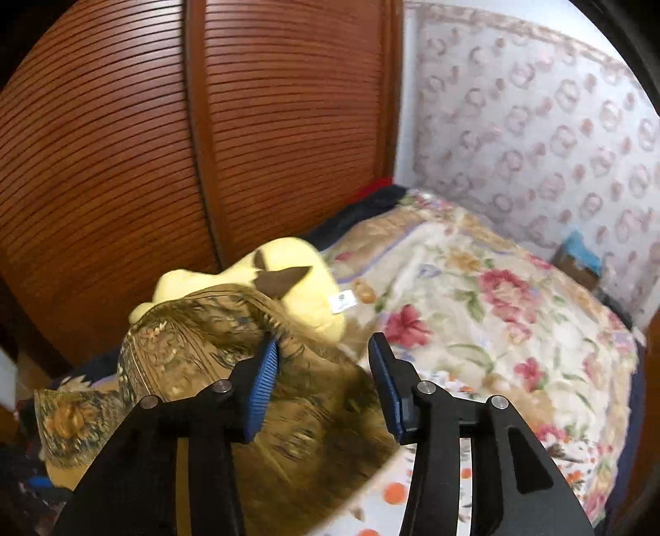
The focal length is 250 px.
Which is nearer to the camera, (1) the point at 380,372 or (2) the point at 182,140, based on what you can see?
(1) the point at 380,372

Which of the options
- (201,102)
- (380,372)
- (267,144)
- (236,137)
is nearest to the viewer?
(380,372)

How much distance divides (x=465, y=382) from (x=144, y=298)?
0.842m

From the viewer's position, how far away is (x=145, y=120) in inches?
14.99

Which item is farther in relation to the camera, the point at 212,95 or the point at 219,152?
the point at 219,152

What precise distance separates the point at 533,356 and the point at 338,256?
0.652m

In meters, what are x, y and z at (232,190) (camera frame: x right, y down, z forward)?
(-0.237, -0.218, 0.613)

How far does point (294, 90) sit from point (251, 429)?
0.743 m

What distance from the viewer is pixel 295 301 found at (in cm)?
40.8

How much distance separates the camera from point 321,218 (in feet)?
2.938

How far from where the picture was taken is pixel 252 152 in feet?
1.941

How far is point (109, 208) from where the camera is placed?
1.357 feet

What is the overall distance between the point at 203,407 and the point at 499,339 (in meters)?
0.716

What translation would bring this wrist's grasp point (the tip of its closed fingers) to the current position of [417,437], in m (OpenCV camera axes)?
(0.027, 0.013, -0.067)

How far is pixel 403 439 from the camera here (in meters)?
0.062

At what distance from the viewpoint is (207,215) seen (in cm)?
61.1

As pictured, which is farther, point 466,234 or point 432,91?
point 432,91

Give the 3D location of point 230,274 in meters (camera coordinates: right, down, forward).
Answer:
(-0.144, 0.002, 0.379)

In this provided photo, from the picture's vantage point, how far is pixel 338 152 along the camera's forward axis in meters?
0.790

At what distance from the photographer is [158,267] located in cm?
58.3

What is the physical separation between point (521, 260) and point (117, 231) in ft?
4.405

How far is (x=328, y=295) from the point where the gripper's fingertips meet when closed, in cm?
30.7

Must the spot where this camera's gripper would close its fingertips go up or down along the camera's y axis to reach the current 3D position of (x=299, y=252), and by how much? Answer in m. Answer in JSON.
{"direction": "up", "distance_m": 0.074}

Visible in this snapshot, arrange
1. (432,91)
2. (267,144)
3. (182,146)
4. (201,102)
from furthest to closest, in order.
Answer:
(432,91)
(267,144)
(182,146)
(201,102)

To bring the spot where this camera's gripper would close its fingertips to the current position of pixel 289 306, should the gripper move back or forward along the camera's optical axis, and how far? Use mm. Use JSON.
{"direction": "forward", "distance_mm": 277}

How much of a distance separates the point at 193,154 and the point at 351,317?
0.556 metres

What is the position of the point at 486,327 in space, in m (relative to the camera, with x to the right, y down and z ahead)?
(0.445, 0.147, 0.582)
